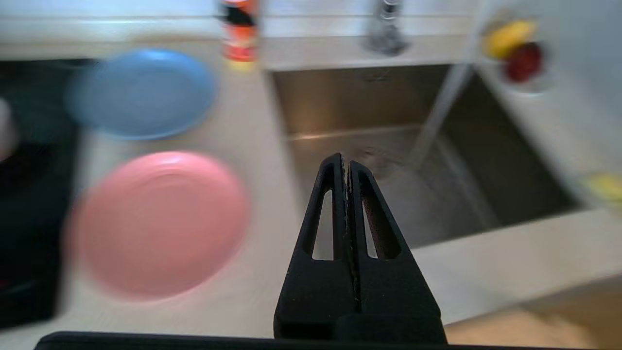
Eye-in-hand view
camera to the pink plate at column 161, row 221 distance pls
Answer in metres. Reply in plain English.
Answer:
The camera sees the pink plate at column 161, row 221 at a depth of 0.417 metres.
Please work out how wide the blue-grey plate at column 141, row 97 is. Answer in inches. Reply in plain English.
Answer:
To fit around the blue-grey plate at column 141, row 97, the fingers should spread 9.2 inches.
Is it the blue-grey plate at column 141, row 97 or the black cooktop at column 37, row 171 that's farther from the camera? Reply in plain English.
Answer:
Of the blue-grey plate at column 141, row 97 and the black cooktop at column 37, row 171, the one with the larger depth is the blue-grey plate.
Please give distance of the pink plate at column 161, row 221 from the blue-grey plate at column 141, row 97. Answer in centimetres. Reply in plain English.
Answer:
The segment joining the pink plate at column 161, row 221 and the blue-grey plate at column 141, row 97 has a length of 24.4 centimetres.
